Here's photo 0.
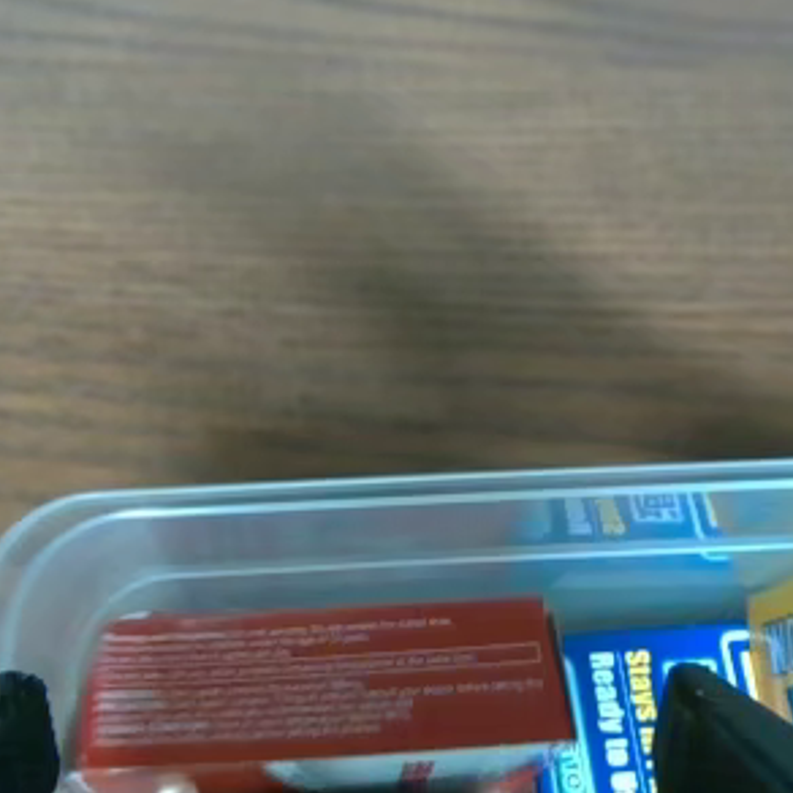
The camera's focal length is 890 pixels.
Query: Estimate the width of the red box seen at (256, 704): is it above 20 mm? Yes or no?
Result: Yes
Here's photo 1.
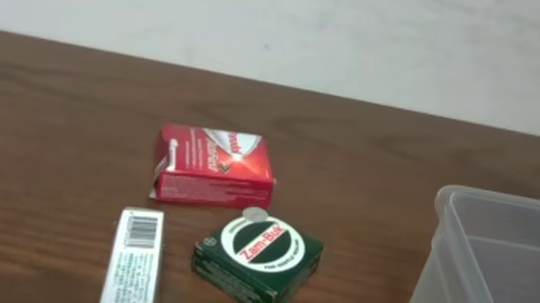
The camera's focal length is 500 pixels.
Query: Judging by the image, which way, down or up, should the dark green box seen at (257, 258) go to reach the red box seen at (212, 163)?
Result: Up
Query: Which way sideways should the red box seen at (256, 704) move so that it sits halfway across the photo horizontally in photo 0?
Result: Right
